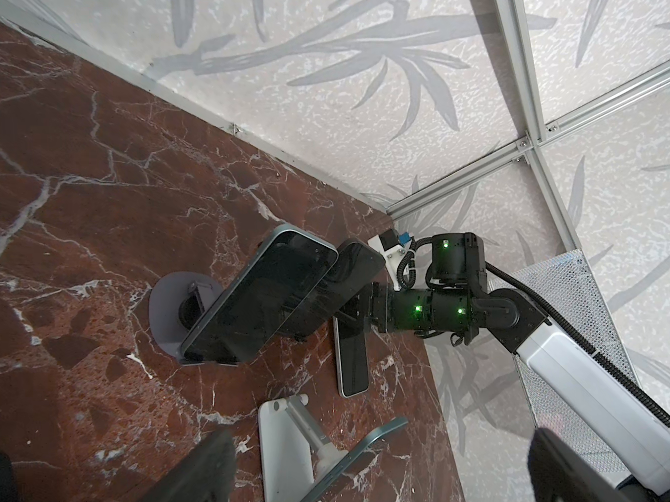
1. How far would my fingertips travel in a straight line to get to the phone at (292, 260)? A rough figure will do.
20 centimetres.
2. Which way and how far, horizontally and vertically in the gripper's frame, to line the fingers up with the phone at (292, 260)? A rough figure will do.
Left by 7 centimetres / down by 4 centimetres.
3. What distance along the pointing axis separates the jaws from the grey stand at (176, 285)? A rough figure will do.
23 centimetres.
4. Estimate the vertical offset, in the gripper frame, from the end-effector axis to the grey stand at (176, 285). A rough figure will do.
Down by 9 centimetres.
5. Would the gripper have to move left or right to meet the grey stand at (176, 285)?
Left.
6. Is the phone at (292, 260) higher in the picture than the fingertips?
Yes.
